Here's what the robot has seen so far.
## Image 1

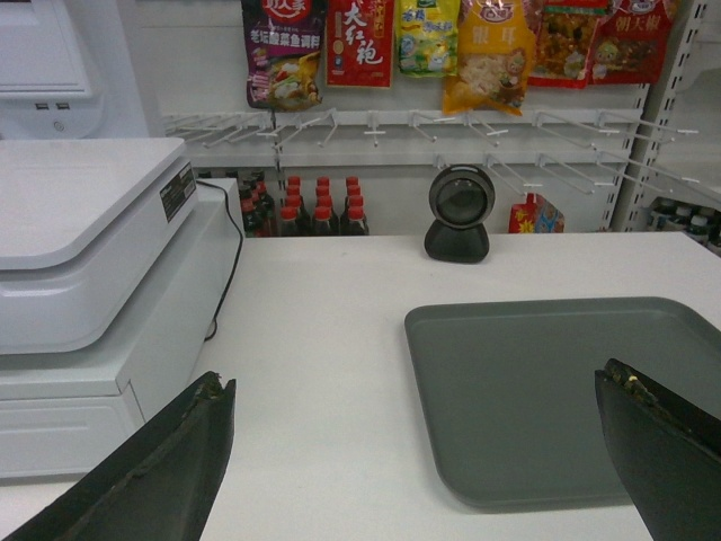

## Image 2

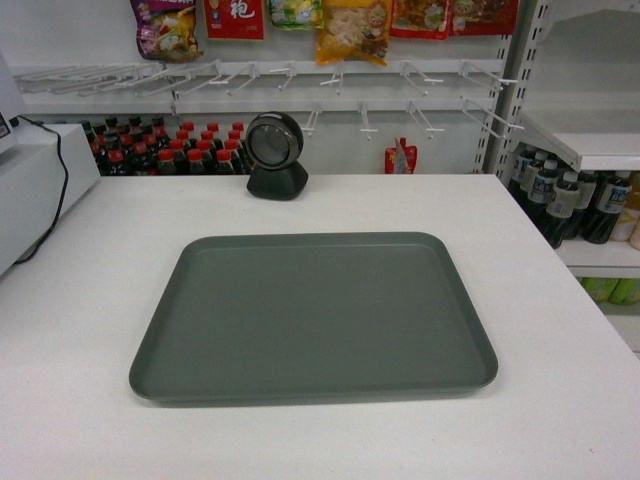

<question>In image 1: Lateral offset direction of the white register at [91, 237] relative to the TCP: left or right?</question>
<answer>left</answer>
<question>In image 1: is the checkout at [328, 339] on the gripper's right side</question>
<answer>no</answer>
